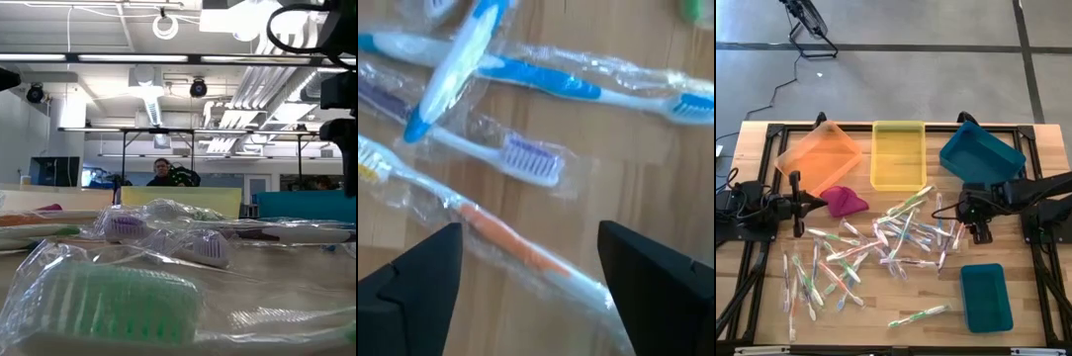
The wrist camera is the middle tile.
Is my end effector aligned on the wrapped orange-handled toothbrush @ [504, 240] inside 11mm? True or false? false
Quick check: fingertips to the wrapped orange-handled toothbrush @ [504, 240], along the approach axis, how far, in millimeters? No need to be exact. 34mm
